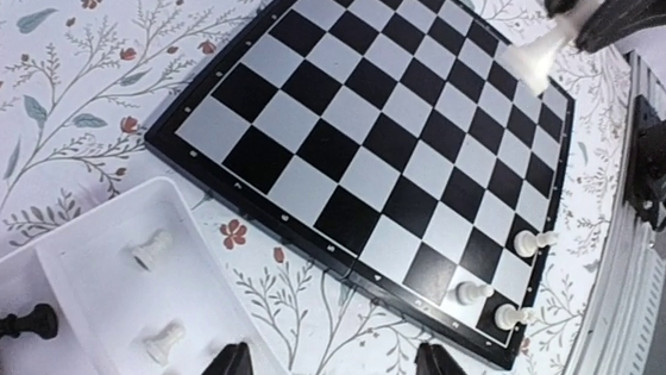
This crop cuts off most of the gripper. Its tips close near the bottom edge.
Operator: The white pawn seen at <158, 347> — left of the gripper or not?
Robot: Yes
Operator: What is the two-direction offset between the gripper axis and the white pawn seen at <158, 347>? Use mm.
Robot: It's 91 millimetres left and 80 millimetres down in the gripper's frame.
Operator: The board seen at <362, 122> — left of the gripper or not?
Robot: No
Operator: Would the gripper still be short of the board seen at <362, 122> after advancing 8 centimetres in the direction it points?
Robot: Yes
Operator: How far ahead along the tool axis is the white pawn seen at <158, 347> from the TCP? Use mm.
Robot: 59 millimetres along the approach axis.
